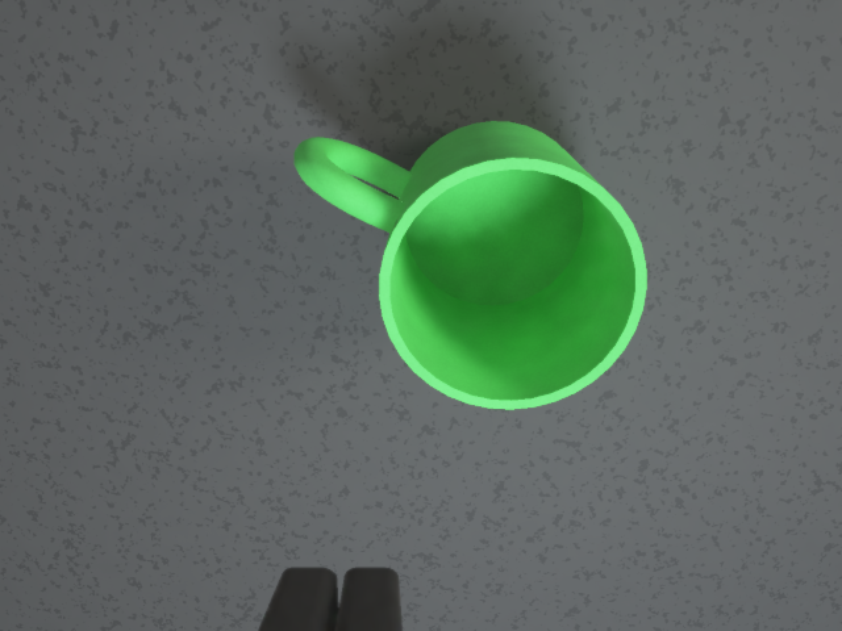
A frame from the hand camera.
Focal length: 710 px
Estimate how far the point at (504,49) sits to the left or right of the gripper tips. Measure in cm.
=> right by 4.0
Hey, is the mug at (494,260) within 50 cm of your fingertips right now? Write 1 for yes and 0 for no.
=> 1
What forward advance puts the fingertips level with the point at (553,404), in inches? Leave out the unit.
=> 7.9
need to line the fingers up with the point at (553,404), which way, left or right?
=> right
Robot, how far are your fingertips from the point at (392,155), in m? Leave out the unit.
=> 0.201
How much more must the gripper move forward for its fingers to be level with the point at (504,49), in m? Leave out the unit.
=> 0.194
